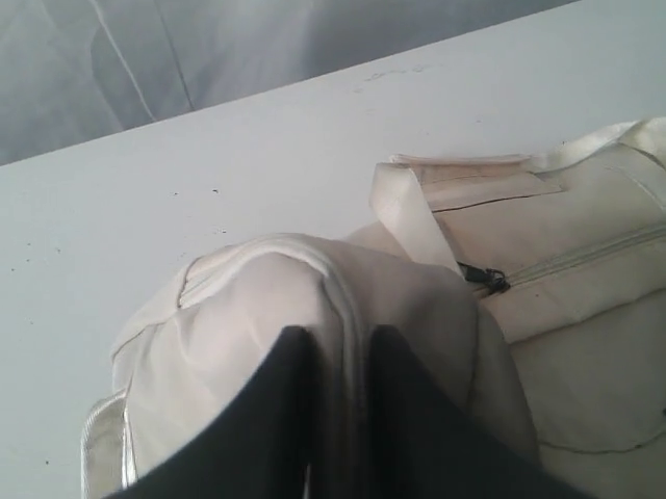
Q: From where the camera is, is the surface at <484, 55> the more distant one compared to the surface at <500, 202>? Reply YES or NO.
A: YES
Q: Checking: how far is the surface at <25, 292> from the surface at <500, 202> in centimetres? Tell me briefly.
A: Around 35.6 cm, point to point.
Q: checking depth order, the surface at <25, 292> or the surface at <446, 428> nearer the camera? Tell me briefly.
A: The surface at <446, 428>.
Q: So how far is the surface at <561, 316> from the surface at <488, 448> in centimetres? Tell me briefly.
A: Roughly 26.7 cm in a straight line.
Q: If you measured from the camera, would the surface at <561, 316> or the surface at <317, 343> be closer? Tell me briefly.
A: The surface at <317, 343> sits closer.
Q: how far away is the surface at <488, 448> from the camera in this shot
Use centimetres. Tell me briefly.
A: 7.0 cm.
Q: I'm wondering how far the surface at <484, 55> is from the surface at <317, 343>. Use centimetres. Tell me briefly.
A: 50.9 cm or so.
